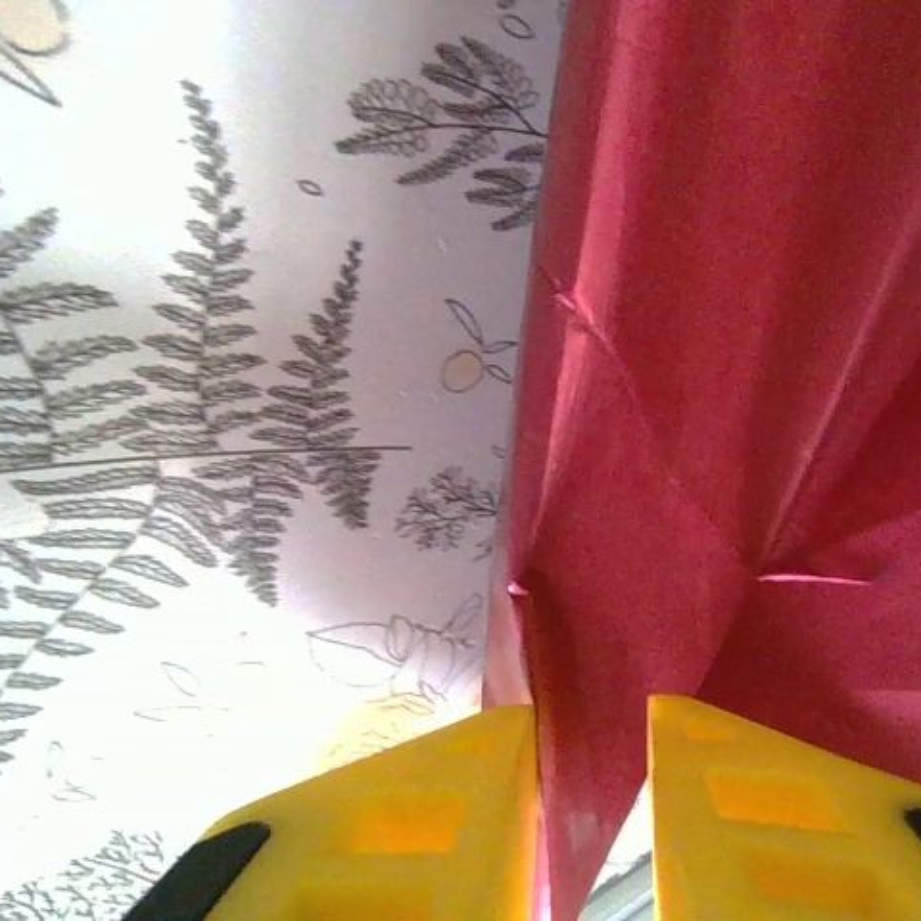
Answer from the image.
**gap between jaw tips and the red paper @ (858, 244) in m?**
0.100 m

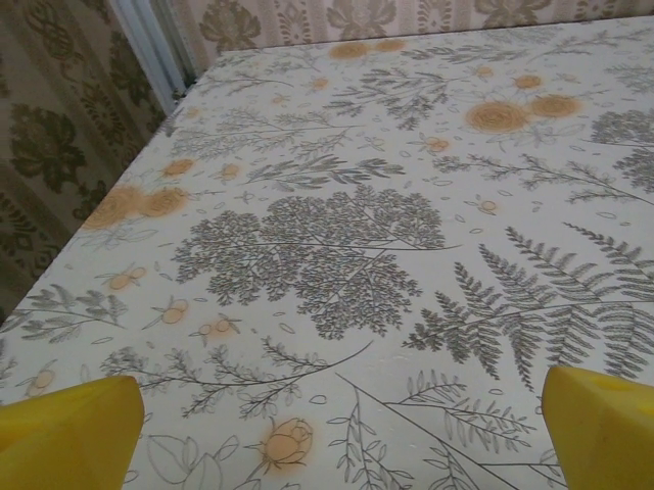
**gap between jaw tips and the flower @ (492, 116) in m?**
0.255 m

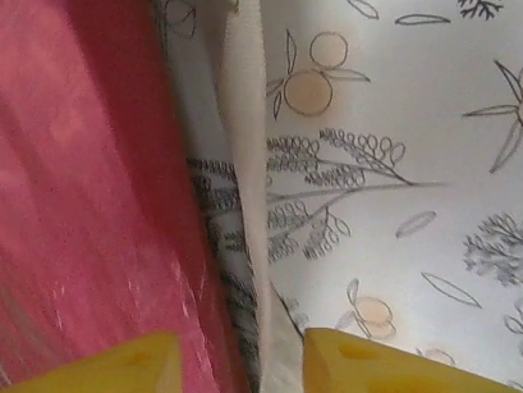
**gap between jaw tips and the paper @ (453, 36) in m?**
0.072 m

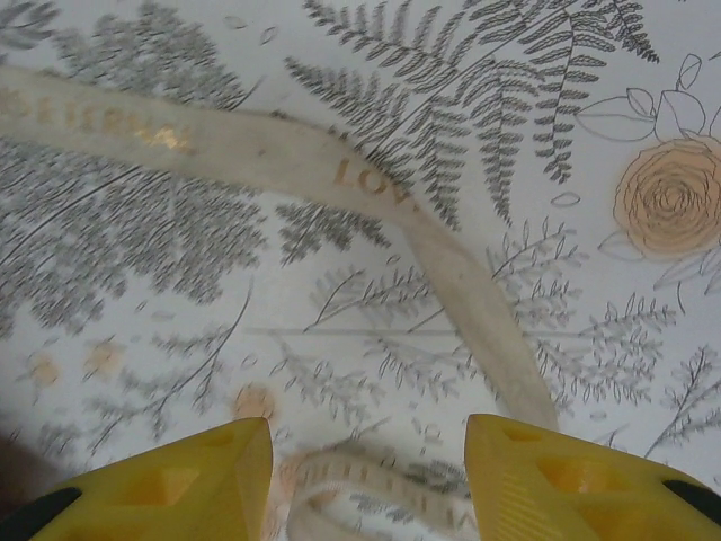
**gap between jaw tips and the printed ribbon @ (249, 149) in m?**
0.110 m

